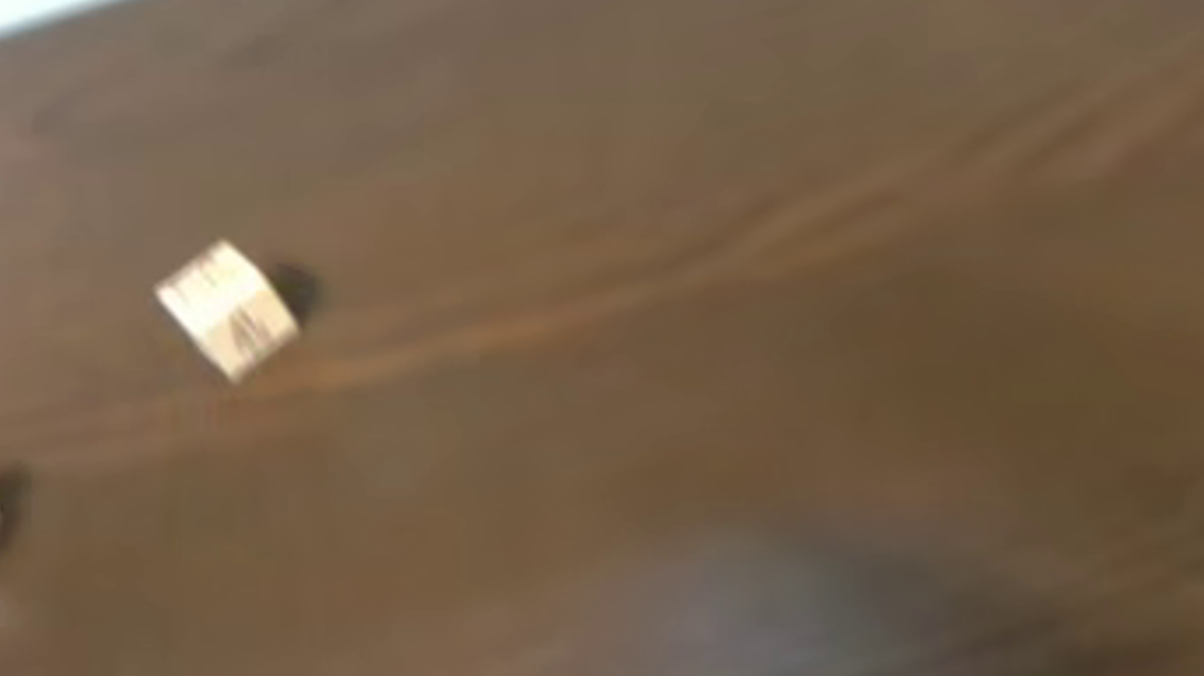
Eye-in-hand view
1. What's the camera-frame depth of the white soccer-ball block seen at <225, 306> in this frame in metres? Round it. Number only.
0.39
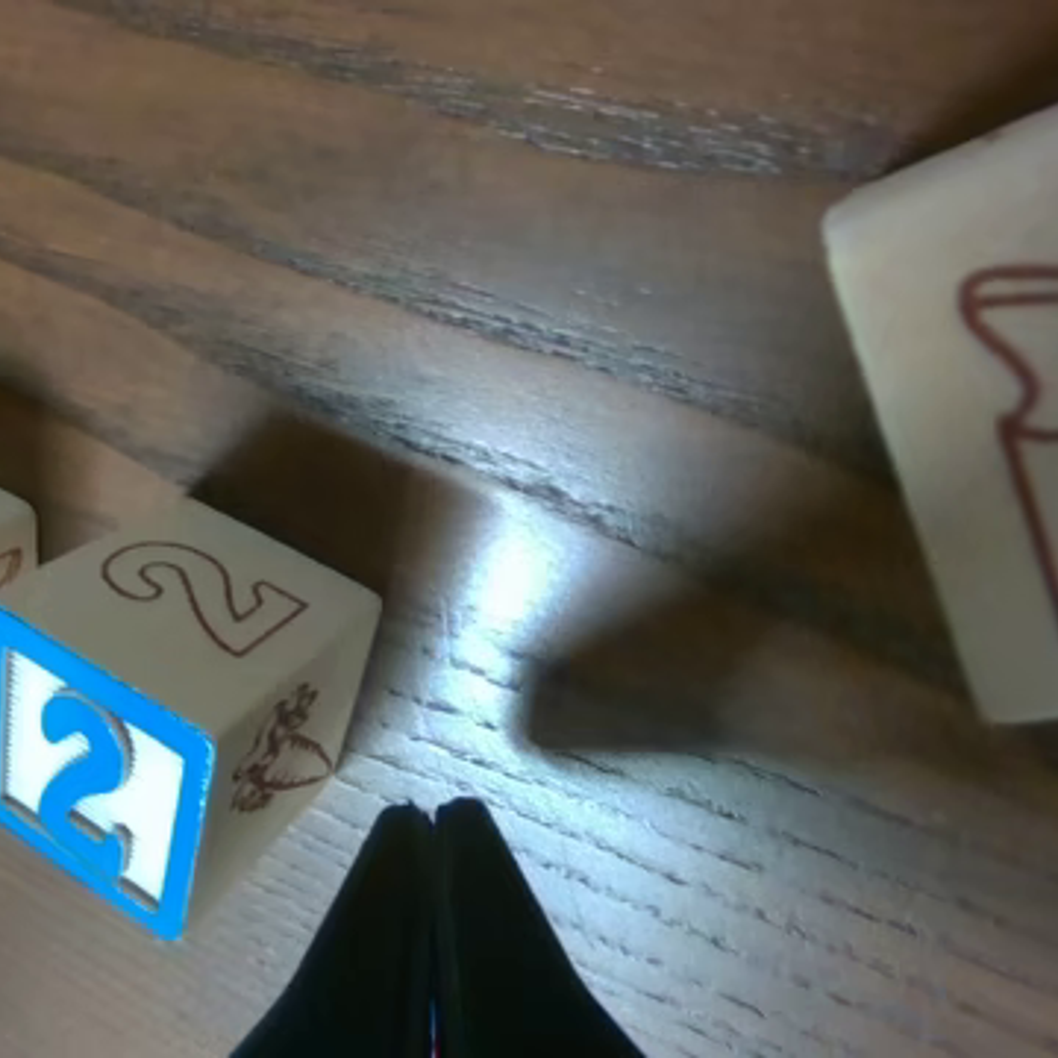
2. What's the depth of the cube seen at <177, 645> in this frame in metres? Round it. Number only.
0.09
